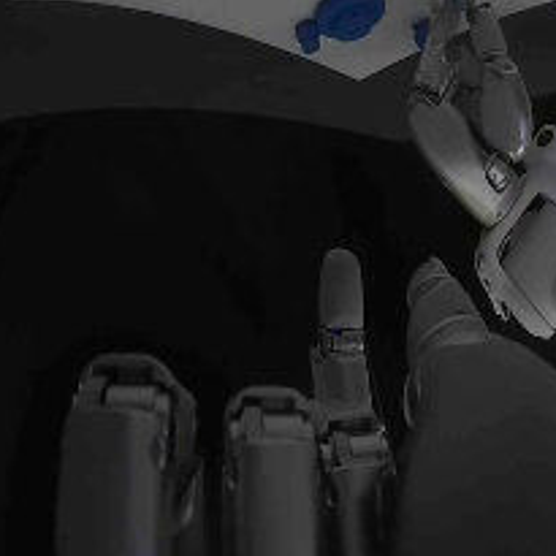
Range to the point at 324,23?
A. 296 millimeters
B. 188 millimeters
A
How far are the point at 161,6 and the point at 231,31 from each other?
A. 131 millimeters
B. 23 millimeters
C. 74 millimeters
D. 42 millimeters
C
I wonder if the point at 405,50 is further away from the camera than the point at 231,31.
A. Yes
B. No
A
What's the range from the camera to the point at 161,6?
A. 72 millimeters
B. 38 millimeters
C. 134 millimeters
D. 250 millimeters
D
